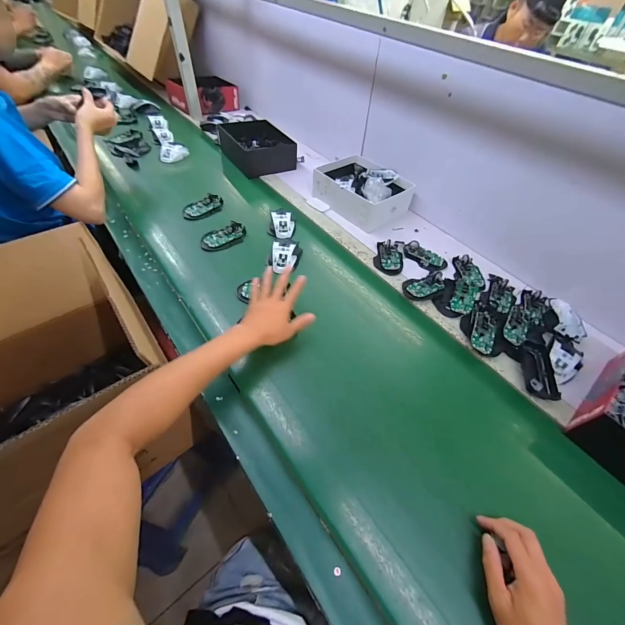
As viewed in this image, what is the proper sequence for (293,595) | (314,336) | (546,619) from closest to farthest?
(546,619), (293,595), (314,336)

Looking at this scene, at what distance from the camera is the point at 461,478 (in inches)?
20.54

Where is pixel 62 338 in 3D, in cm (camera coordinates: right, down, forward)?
(-63.6, 6.4, 79.5)

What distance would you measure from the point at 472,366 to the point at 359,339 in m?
0.220

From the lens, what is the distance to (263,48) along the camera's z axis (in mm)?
1192

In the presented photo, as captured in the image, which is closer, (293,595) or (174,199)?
(293,595)

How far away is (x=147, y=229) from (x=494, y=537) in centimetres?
89.5

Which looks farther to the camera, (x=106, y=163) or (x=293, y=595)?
(x=106, y=163)

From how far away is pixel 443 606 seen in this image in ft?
1.583

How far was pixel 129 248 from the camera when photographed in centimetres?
70.0

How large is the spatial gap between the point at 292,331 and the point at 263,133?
855mm

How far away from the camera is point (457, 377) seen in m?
0.546

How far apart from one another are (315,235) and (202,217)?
1.004 feet

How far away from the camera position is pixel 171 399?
15.47 inches

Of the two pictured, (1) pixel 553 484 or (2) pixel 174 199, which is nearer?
(1) pixel 553 484

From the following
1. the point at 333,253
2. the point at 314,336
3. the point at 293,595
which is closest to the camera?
the point at 293,595

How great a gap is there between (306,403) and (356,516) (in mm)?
240

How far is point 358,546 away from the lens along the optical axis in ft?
1.933

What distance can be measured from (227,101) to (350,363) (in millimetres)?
1289

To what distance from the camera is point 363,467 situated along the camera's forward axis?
62.2 cm

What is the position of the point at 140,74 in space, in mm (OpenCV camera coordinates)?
(-755, -1054, 1327)

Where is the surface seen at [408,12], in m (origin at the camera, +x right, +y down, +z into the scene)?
(0.423, -1.314, 1.246)

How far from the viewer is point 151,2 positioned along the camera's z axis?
1.181 meters
